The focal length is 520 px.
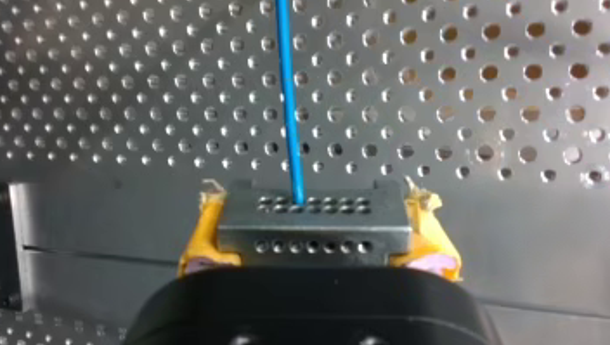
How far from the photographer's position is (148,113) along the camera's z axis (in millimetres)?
363

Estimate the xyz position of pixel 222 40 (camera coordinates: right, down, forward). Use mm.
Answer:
(-52, -83, 332)

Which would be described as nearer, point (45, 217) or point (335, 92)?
point (335, 92)

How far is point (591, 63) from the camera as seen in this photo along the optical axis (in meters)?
0.258

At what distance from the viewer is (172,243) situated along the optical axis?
372 mm

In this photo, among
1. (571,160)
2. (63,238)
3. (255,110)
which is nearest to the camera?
(571,160)

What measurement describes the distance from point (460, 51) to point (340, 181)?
0.330 ft

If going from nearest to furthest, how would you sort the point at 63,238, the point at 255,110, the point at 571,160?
the point at 571,160 → the point at 255,110 → the point at 63,238

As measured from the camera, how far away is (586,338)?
0.276 meters

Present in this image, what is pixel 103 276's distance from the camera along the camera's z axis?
0.400 metres

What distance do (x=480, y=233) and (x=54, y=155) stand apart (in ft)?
1.024

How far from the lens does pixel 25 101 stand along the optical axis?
0.402 meters

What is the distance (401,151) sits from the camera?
0.999ft

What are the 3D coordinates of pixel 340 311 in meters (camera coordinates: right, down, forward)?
(0.006, 0.022, 0.080)

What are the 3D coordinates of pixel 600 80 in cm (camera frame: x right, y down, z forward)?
(14.6, -4.5, 25.7)

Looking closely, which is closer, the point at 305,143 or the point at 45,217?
the point at 305,143

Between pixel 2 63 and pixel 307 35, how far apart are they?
0.244m

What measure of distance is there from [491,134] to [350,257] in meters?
0.194

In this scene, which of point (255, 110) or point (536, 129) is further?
point (255, 110)

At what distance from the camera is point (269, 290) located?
85 millimetres

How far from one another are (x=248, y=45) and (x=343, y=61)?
62 millimetres

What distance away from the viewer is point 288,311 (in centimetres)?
8.0

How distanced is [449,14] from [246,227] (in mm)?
213
